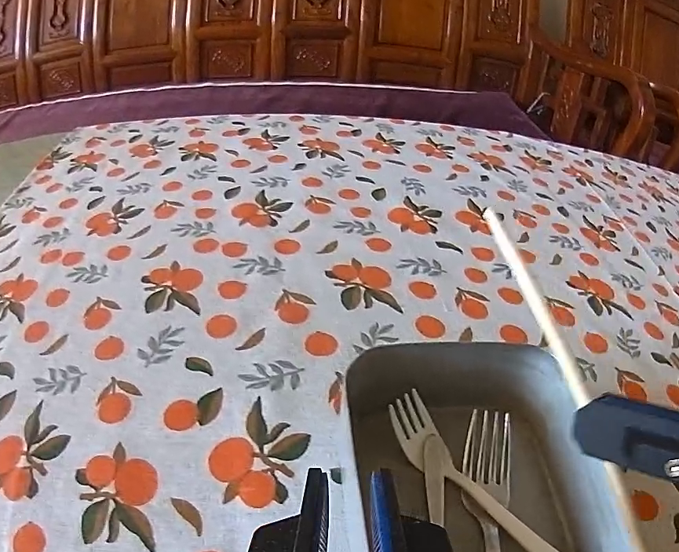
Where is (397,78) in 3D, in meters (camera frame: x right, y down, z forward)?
(0.149, -0.532, 1.211)

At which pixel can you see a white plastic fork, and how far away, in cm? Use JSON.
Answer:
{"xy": [415, 435], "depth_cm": 23.8}

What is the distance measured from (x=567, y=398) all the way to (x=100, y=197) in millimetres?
445

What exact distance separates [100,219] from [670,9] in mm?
1645

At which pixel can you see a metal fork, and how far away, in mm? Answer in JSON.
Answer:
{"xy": [487, 458], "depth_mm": 235}

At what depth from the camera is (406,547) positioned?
8.2 centimetres

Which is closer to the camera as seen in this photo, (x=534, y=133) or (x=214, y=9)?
(x=534, y=133)

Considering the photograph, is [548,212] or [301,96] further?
[301,96]

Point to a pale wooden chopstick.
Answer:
[541,317]

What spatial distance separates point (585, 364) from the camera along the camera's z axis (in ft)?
1.014

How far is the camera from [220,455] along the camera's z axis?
0.236 metres

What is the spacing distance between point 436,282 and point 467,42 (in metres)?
1.066

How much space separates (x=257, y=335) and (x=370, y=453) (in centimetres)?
11.2

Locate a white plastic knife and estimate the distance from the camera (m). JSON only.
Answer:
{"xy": [434, 477], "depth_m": 0.224}

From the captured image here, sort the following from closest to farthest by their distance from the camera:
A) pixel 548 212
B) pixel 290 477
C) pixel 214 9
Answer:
pixel 290 477, pixel 548 212, pixel 214 9

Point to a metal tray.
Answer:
(572, 458)

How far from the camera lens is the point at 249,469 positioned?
0.757 ft

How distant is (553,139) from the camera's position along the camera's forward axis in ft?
3.445

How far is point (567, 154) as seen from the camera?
0.649 meters

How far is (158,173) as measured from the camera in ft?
1.586

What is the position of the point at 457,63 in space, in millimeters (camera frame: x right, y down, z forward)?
(308, -588, 1195)

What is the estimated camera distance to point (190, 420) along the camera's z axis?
0.252m
